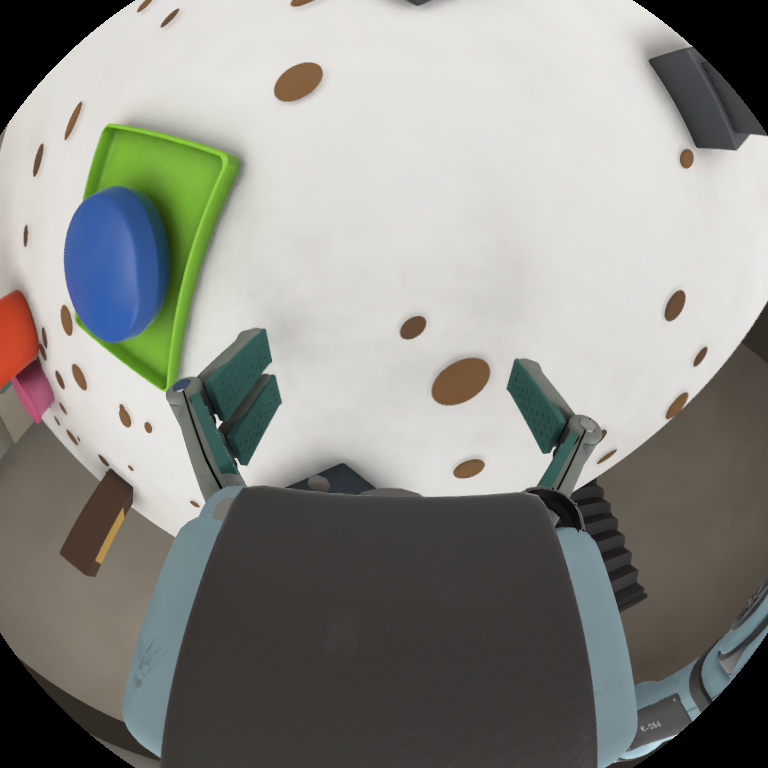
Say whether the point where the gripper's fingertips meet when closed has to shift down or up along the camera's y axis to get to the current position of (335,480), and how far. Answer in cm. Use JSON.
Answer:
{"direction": "down", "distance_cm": 8.5}

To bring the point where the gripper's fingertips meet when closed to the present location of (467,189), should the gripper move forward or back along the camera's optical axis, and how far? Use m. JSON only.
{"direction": "back", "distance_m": 0.019}

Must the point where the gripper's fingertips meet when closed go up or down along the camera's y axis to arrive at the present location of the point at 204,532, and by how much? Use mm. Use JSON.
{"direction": "down", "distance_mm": 33}

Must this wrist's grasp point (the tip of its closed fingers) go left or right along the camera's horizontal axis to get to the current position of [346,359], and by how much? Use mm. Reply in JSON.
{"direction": "left", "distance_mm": 28}

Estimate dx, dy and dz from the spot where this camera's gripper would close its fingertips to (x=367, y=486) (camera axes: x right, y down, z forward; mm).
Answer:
(-19, 99, 102)

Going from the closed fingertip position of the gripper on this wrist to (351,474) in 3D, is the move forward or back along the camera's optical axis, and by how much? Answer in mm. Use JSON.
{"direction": "forward", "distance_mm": 93}

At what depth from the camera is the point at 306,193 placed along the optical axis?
0.384ft

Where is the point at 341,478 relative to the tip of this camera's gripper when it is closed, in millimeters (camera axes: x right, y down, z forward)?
(-38, 83, 80)

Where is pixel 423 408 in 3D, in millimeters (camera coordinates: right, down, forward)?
(28, 17, 193)

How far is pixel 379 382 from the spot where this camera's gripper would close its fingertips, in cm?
5.0

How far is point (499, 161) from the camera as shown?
0.102m

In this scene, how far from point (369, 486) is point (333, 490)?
4.4 centimetres

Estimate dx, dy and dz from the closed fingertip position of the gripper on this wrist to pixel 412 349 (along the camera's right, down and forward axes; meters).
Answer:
(0.013, -0.014, 0.035)

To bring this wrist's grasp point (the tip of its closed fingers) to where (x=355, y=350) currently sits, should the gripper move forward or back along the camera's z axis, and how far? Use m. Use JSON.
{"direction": "forward", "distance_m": 0.037}

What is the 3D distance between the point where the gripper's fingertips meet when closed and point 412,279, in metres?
0.053

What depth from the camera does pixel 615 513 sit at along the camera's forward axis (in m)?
1.097

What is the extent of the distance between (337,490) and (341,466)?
0.97 inches

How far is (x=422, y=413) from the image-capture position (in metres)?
0.195

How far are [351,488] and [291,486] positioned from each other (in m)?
0.073

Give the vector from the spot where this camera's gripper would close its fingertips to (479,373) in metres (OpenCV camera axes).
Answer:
(0.058, 0.000, 0.041)
